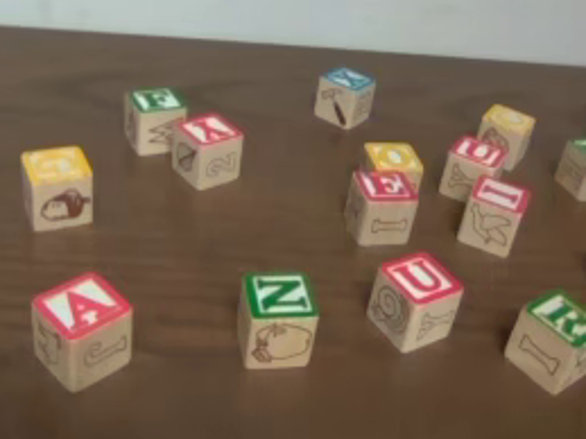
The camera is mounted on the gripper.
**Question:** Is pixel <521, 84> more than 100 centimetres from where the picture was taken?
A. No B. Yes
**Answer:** A

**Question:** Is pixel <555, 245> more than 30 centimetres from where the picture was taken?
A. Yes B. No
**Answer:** A

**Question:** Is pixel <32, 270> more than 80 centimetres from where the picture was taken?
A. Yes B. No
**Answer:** B

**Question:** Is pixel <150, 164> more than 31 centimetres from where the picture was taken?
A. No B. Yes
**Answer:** B

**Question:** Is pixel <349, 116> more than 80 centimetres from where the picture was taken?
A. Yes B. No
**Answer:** B

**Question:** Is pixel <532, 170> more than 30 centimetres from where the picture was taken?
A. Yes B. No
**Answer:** A

